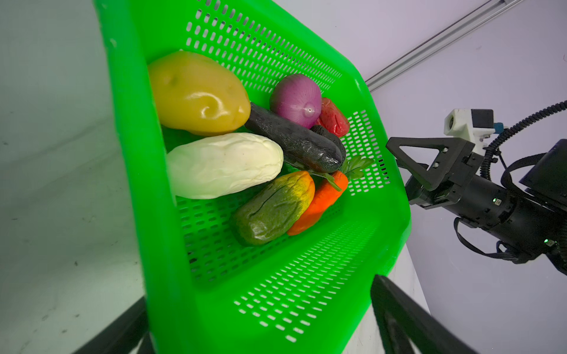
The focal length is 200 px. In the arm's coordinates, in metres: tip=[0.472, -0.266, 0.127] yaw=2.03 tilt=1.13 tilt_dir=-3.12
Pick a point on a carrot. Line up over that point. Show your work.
Carrot: at (327, 194)
Spot straight below the gripper: (191, 290)
Gap right in the image ≈ 0.154 m
Gap up in the image ≈ 0.108 m
Image right, in the arm's axes = (cos(yaw), sin(yaw)) = (cos(2.03), sin(2.03)) = (-0.443, 0.896)
Image up, in the arm's axes = (-sin(yaw), cos(yaw)) = (-0.896, -0.443)
Move = gap right × image right + gap up × image up = 0.154 × (-0.443, 0.896) + 0.108 × (-0.896, -0.443) = (-0.165, 0.090) m
Goal = tip + move = (0.472, -0.266) + (-0.165, 0.090) = (0.307, -0.176) m
Distance to move = √((-0.165)² + 0.090²) = 0.188 m
Lined up already (within 0.02 m)? 0.188 ≥ 0.02, so no
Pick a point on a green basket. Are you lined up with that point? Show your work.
Green basket: at (280, 296)
Spot straight below the gripper: (191, 290)
Gap right in the image ≈ 0.053 m
Gap up in the image ≈ -0.005 m
Image right, in the arm's axes = (cos(yaw), sin(yaw)) = (cos(2.03), sin(2.03)) = (-0.443, 0.896)
Image up, in the arm's axes = (-sin(yaw), cos(yaw)) = (-0.896, -0.443)
Move = gap right × image right + gap up × image up = 0.053 × (-0.443, 0.896) + (-0.005) × (-0.896, -0.443) = (-0.019, 0.050) m
Goal = tip + move = (0.472, -0.266) + (-0.019, 0.050) = (0.453, -0.216) m
Distance to move = √((-0.019)² + 0.050²) = 0.053 m
Lined up (within 0.02 m)? 0.053 ≥ 0.02, so no
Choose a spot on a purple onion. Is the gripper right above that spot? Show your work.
Purple onion: at (296, 96)
Spot straight below the gripper: (191, 290)
Gap right in the image ≈ 0.067 m
Gap up in the image ≈ 0.201 m
Image right, in the arm's axes = (cos(yaw), sin(yaw)) = (cos(2.03), sin(2.03)) = (-0.443, 0.896)
Image up, in the arm's axes = (-sin(yaw), cos(yaw)) = (-0.896, -0.443)
Move = gap right × image right + gap up × image up = 0.067 × (-0.443, 0.896) + 0.201 × (-0.896, -0.443) = (-0.210, -0.029) m
Goal = tip + move = (0.472, -0.266) + (-0.210, -0.029) = (0.262, -0.295) m
Distance to move = √((-0.210)² + (-0.029)²) = 0.212 m
Lined up (within 0.02 m)? 0.212 ≥ 0.02, so no
